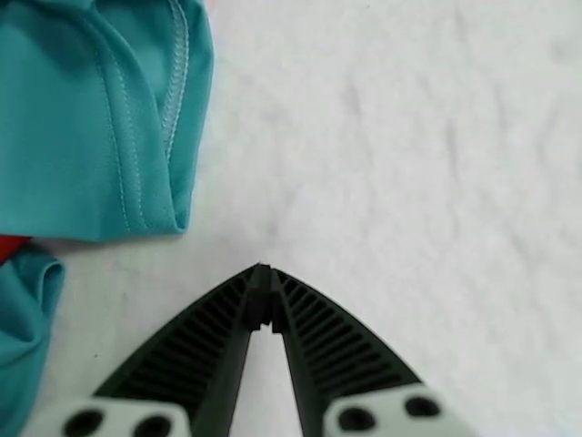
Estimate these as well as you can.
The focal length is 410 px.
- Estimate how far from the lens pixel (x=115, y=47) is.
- 14.3 cm
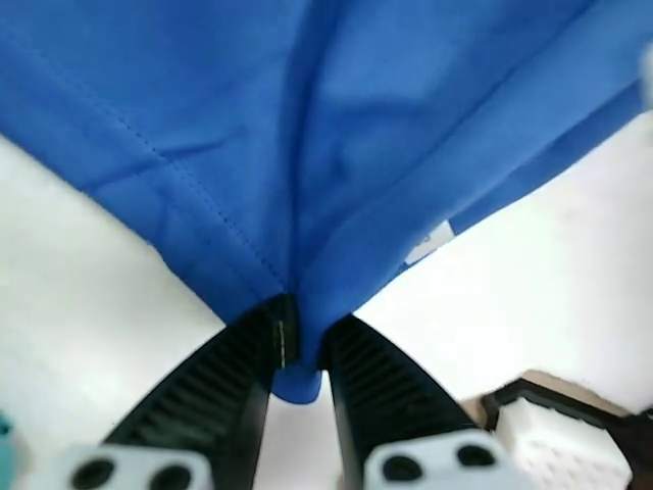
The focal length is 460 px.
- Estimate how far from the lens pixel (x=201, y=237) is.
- 13.1 cm
